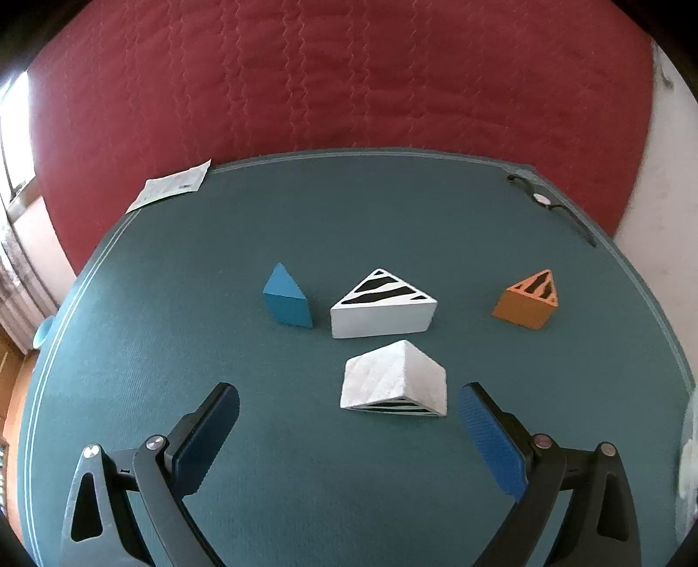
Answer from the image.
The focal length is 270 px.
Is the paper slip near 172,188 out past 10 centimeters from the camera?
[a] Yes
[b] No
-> [a] Yes
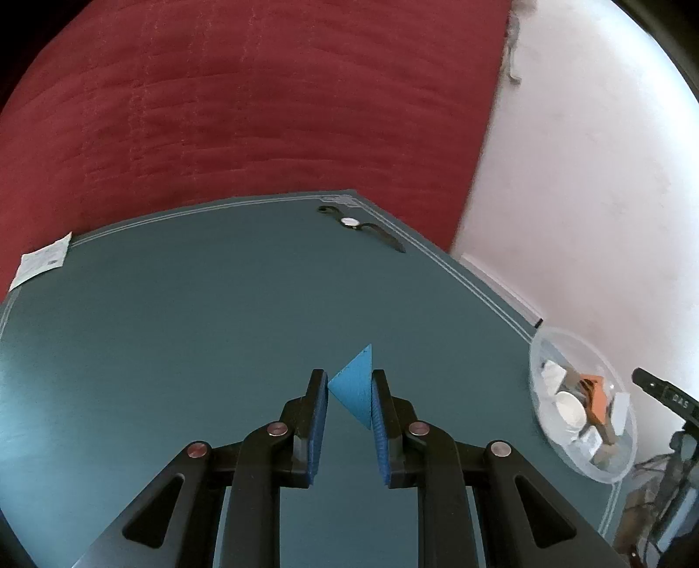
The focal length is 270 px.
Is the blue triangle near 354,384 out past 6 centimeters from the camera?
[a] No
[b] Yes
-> [b] Yes
